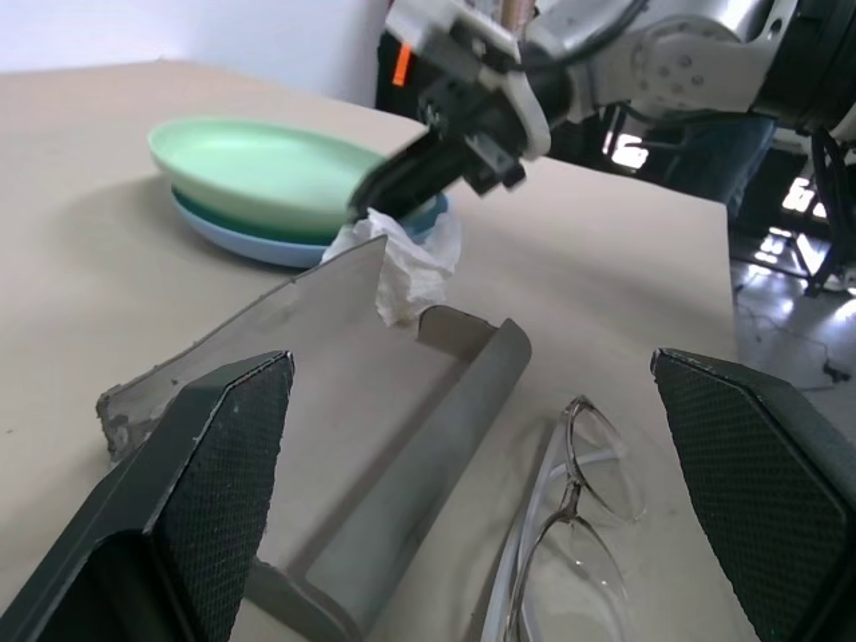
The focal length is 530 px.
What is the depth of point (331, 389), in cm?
23.8
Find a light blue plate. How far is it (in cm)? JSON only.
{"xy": [289, 254], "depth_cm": 31.6}
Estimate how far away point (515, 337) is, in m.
0.267
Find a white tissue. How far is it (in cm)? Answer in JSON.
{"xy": [408, 293], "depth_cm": 27.7}
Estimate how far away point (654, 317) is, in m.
0.344
